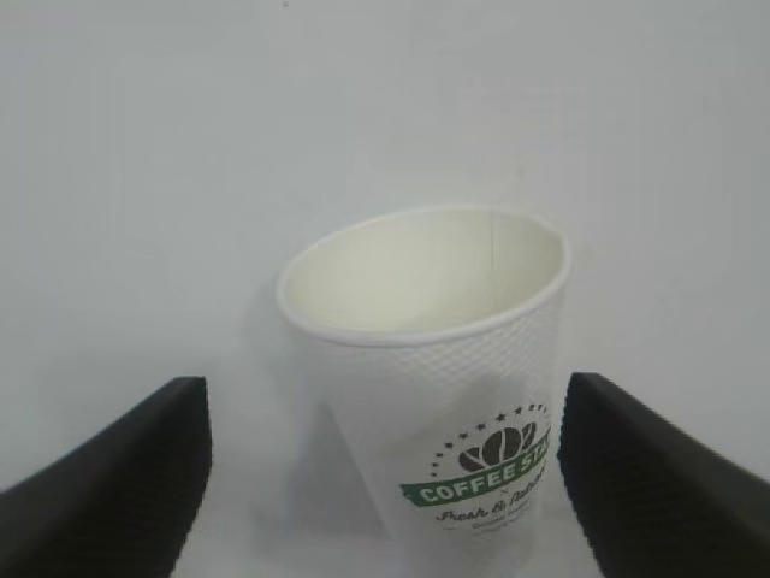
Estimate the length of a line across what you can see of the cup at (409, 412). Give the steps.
Real span ~ 12.7 cm
Endpoints: (396, 537), (431, 209)
Apparent span = sqrt((431 - 396)**2 + (537 - 209)**2) = 330 px
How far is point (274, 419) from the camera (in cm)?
32.3
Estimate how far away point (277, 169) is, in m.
0.273
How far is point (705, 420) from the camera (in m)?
0.266
